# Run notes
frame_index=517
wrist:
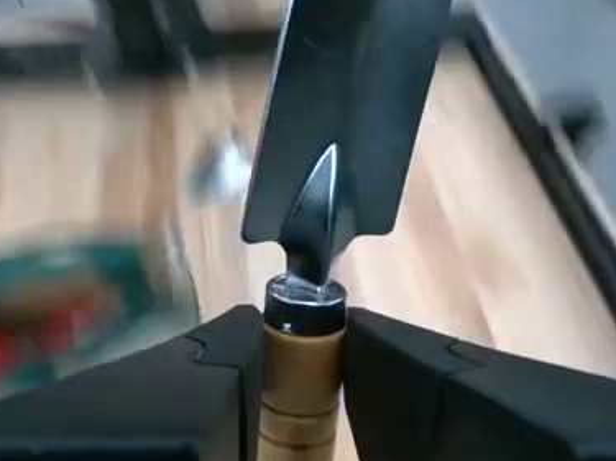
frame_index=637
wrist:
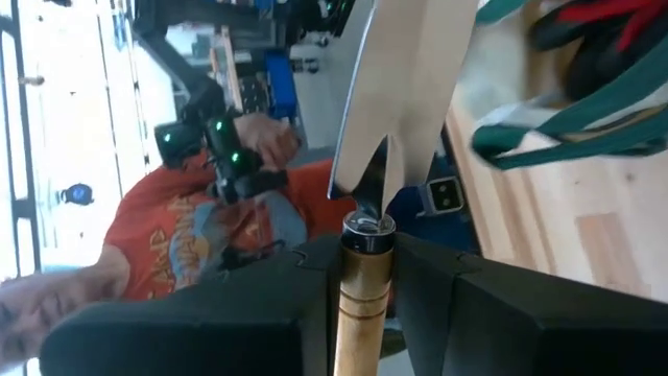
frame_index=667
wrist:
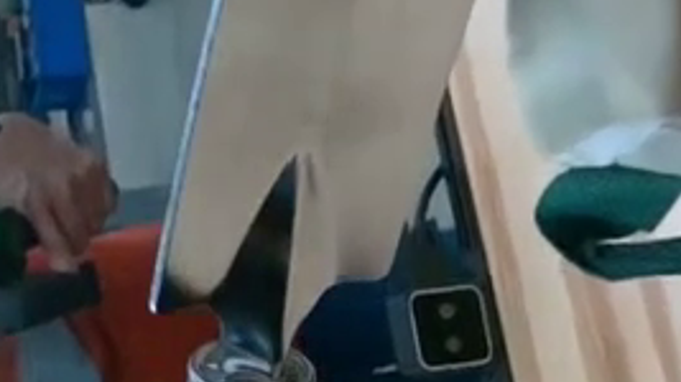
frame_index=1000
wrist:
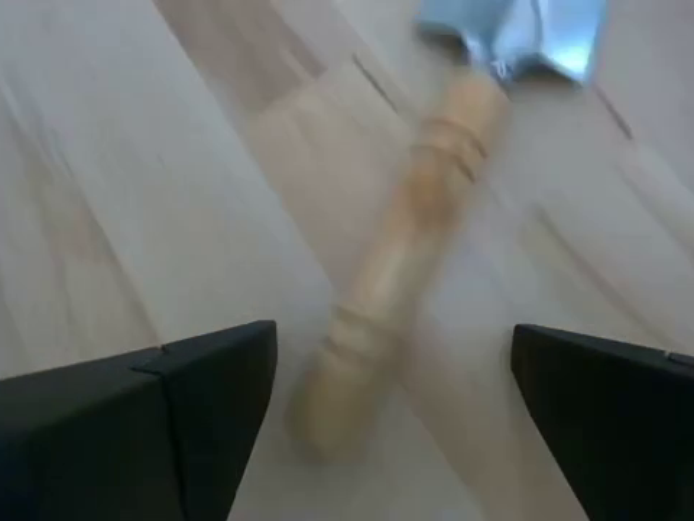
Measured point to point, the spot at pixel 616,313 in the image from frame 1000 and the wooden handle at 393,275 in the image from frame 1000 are 5.5 cm apart.
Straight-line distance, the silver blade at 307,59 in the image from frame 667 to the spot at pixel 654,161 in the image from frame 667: 13.8 cm.
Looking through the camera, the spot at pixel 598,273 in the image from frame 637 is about 29.5 cm away.
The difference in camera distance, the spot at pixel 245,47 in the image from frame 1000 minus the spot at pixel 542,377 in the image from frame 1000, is 4.2 cm.
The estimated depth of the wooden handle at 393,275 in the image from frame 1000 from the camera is 10.8 cm.
